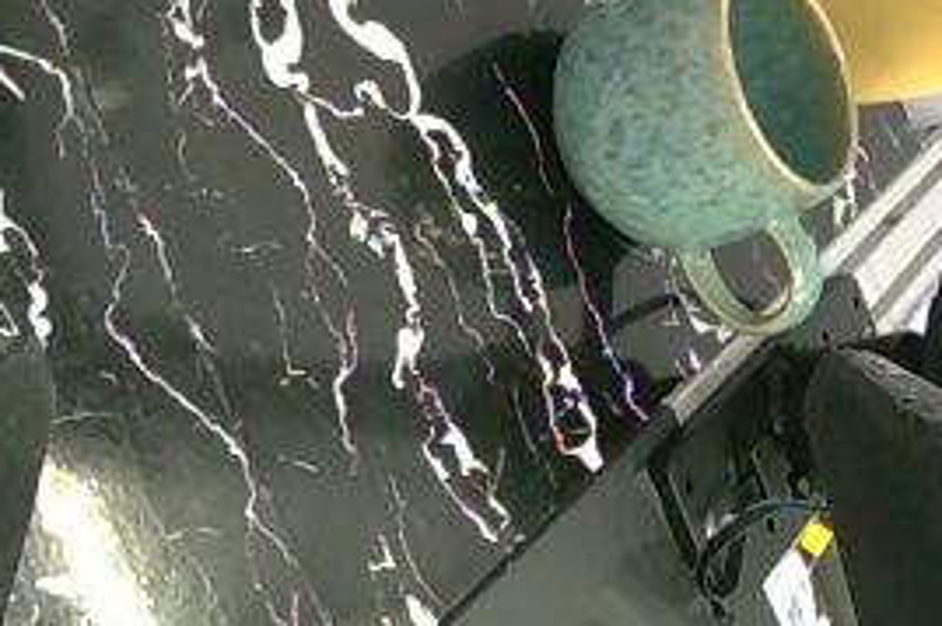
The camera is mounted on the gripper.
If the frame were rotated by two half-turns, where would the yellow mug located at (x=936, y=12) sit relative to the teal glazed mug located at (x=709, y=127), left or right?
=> right
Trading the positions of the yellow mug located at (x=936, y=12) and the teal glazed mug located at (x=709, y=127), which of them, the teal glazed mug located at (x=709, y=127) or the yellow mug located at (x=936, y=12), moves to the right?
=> the teal glazed mug
